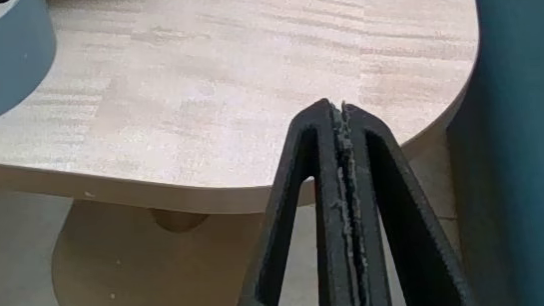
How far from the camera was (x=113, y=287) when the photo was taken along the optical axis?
1.050 m

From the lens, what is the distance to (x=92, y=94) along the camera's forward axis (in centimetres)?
33.6

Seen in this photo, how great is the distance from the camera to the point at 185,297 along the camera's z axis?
3.419ft

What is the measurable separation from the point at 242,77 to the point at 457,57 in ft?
0.406

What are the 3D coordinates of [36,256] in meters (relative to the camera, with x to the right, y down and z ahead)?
(-0.401, 0.175, 1.098)

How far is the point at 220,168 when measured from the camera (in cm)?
30.6

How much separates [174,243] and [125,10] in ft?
2.511

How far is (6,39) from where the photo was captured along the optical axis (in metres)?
0.305

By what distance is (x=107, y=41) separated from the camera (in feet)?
1.193

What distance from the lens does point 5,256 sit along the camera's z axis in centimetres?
109.7

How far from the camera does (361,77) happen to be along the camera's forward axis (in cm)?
35.1

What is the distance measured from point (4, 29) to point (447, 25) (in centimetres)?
24.5

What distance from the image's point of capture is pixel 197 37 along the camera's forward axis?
1.206 feet

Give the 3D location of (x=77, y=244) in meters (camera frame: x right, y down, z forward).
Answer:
(-0.332, 0.156, 1.102)

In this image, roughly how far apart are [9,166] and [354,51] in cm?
19.2

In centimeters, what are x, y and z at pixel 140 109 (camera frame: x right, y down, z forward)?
(-6.7, -2.2, 33.0)
